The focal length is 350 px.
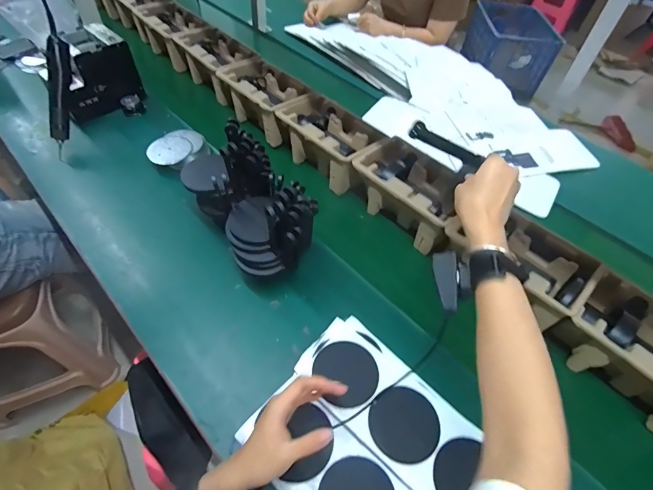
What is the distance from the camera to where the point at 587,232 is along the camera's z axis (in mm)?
1113

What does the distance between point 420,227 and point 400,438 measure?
361 mm

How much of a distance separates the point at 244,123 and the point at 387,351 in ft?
2.279

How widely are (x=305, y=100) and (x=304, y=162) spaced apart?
14.0 centimetres

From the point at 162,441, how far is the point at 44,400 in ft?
2.488

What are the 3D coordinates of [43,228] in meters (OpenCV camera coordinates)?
(-0.713, -0.041, 0.885)

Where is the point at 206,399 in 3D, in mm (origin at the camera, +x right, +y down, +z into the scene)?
(-175, 225, 512)

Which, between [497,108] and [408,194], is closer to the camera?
[408,194]

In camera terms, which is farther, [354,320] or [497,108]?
[497,108]

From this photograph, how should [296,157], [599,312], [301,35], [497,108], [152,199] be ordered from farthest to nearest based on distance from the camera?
1. [301,35]
2. [497,108]
3. [296,157]
4. [152,199]
5. [599,312]

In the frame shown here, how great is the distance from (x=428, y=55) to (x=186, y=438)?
1224mm

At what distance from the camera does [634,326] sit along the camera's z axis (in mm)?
522

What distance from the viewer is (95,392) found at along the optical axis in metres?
1.153

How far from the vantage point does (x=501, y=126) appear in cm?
96.5

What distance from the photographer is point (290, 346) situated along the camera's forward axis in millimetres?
553

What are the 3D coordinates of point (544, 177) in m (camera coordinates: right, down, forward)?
(0.530, -0.164, 0.857)

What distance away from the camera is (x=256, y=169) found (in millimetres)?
617

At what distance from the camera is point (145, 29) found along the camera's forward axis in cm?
108.1

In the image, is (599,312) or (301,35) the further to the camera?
(301,35)

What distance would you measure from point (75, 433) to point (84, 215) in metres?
0.711

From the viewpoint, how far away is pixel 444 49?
45.99 inches

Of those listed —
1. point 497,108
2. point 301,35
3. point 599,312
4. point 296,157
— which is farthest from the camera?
point 301,35

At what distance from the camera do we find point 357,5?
4.740 feet
